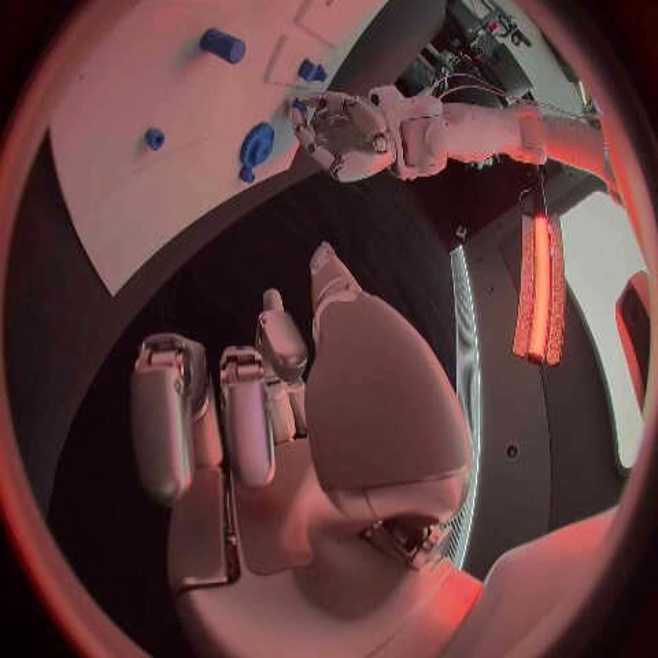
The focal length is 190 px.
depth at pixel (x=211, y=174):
18.4 centimeters
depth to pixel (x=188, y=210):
18.7 centimeters
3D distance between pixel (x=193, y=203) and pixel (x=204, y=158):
5.5 centimeters
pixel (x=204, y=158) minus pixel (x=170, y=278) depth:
-9.4 centimeters
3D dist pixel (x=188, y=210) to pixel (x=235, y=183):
8.8 centimeters
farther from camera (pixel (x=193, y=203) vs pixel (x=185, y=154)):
pixel (x=193, y=203)
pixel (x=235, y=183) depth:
24.0 centimeters
